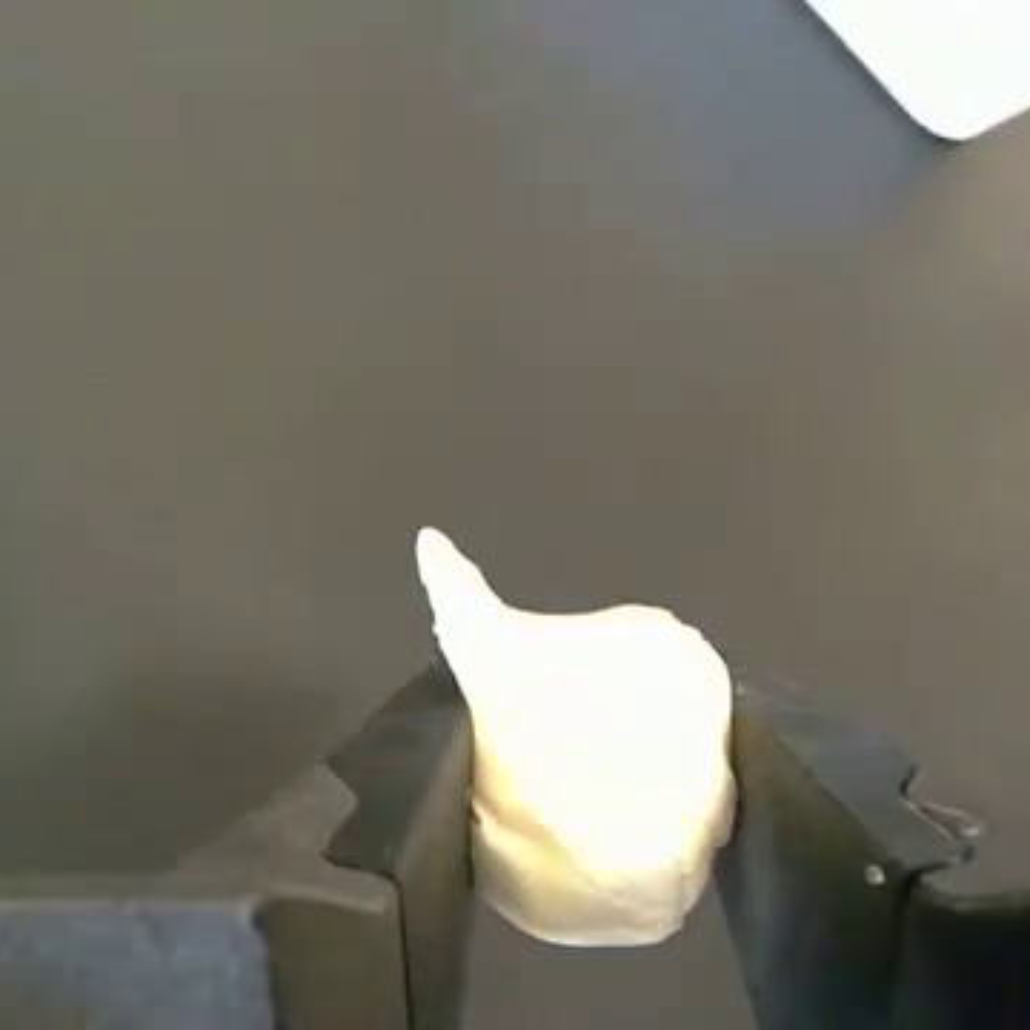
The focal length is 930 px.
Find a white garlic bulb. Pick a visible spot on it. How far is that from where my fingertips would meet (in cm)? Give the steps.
Where the fingertips would meet: pixel (591, 686), depth ≈ 11.0 cm
White garlic bulb: pixel (582, 728), depth ≈ 8.2 cm
Ahead = object depth − fingertip depth = 8.2 − 11.0 = -2.8 cm
Right of the fingertips ≈ -0.3 cm
Down from the fingertips ≈ -0.1 cm
Straight-line distance = √(ahead² + right² + down²) = √((-2.8)² + (-0.3)² + (-0.1)²) = 2.8 cm
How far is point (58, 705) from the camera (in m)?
0.166
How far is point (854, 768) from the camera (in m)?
0.073
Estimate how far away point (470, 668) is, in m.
0.087
